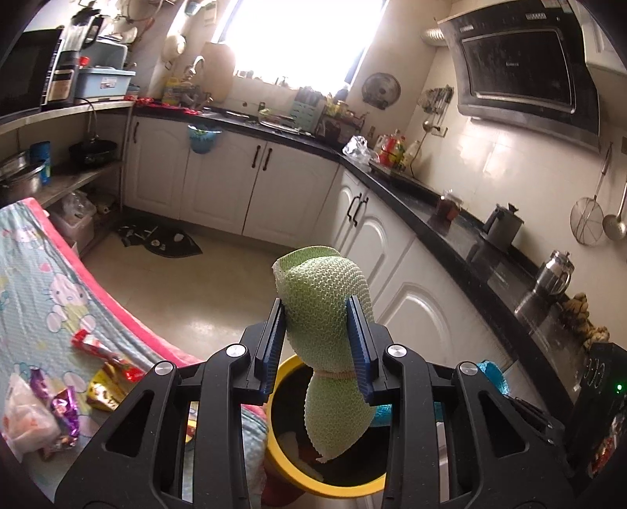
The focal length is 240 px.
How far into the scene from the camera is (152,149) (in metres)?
1.061

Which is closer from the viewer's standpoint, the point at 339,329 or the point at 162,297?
the point at 339,329

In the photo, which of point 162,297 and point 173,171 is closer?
point 162,297

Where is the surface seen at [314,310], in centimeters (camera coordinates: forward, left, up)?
(10.6, -0.1, -2.7)

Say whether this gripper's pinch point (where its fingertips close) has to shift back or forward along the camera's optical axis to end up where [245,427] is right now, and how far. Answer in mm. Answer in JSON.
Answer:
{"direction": "forward", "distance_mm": 71}

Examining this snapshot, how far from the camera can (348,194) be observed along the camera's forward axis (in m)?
1.081

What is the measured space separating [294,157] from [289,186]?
0.554ft

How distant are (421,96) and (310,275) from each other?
2.051 metres

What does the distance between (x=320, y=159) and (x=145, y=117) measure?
104.9cm

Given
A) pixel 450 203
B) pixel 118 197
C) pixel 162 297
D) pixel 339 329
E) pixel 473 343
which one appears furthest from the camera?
pixel 118 197

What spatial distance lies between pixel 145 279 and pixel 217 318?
0.421 metres

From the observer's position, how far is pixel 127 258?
3.305 feet

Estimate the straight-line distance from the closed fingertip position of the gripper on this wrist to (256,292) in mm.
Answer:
1139

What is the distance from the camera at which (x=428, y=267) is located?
0.499m

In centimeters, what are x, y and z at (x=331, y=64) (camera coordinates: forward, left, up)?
(146.8, -14.3, 143.3)

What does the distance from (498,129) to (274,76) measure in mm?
1540

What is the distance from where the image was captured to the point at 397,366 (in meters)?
0.071

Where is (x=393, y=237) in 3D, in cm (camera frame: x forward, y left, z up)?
(67.3, -23.1, 3.4)

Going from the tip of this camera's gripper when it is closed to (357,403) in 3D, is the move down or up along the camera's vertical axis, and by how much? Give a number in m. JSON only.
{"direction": "down", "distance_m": 0.048}

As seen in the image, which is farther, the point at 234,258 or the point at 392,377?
the point at 234,258

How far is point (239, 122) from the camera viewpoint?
1.146 m

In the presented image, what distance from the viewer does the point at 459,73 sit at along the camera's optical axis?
888 mm

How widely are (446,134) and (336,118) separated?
2.543 feet

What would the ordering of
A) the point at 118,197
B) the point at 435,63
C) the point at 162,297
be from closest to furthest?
the point at 162,297 < the point at 118,197 < the point at 435,63

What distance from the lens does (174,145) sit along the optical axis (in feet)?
3.527

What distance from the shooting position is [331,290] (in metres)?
0.110

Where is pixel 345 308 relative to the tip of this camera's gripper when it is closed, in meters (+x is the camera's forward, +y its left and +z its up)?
(-0.020, -0.015, 0.007)
